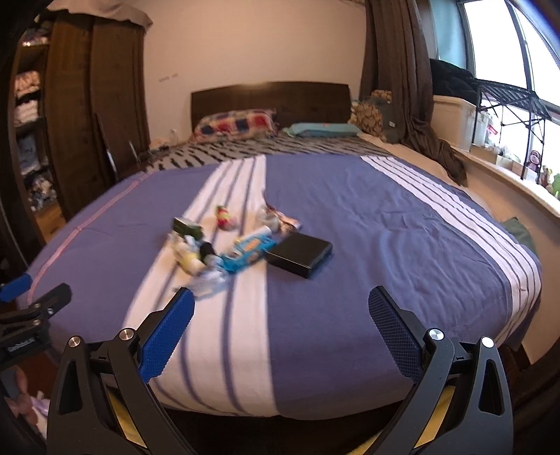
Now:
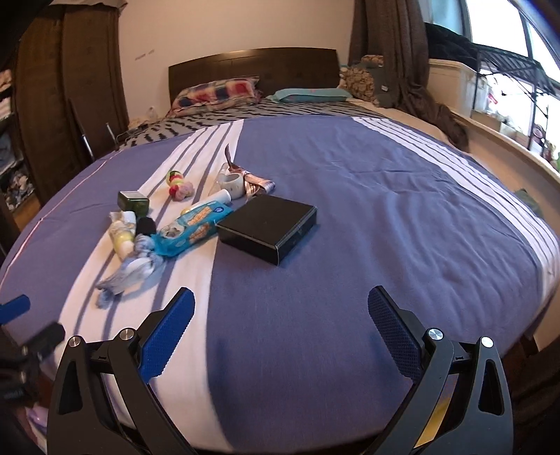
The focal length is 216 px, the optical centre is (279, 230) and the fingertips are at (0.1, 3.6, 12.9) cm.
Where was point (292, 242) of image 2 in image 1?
[318, 264]
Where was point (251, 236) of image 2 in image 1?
[291, 259]
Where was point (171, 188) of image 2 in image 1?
[220, 219]
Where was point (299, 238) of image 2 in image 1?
[322, 262]
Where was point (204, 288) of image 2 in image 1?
[262, 292]
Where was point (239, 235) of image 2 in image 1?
[283, 258]
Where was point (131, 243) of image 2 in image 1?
[198, 261]
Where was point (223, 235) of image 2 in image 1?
[270, 258]
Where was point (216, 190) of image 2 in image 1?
[259, 226]
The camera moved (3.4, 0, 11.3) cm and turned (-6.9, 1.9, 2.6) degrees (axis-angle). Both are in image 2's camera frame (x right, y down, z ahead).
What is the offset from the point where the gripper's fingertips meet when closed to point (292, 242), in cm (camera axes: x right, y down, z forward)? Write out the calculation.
In image 1: (318, 264)
Lens distortion: too large to triangulate
Estimated depth ≈ 18.6 cm
Right of the camera = (x - centre x) · depth / focal length = (292 - 279) · 18.6 / 216 = 1.1 cm
Down from the camera = (y - centre y) · depth / focal length = (242 - 230) · 18.6 / 216 = 1.0 cm
From the fingertips = (right, down, depth) - fingertips = (1.1, 1.0, 18.6) - (0.1, 3.6, 12.9) = (1.0, -2.6, 5.7) cm
If I closed now, would that point be between the fingertips? no
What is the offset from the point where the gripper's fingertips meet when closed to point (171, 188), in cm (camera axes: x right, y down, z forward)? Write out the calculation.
In image 1: (220, 219)
Lens distortion: too large to triangulate
Estimated depth ≈ 29.5 cm
Right of the camera ≈ -16.4 cm
Down from the camera ≈ -6.4 cm
From the fingertips = (right, down, depth) - fingertips = (-16.4, -6.4, 29.5) - (0.1, 3.6, 12.9) = (-16.5, -10.0, 16.6) cm
If I closed now, would that point be between the fingertips? no
